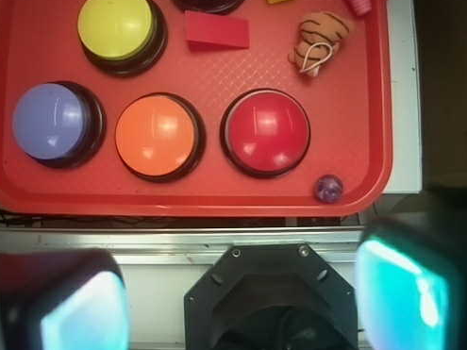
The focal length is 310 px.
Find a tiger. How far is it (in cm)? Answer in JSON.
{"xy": [318, 39], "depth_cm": 28.7}
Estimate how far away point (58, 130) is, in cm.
27.7
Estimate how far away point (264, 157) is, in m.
0.29
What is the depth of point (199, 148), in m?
0.30
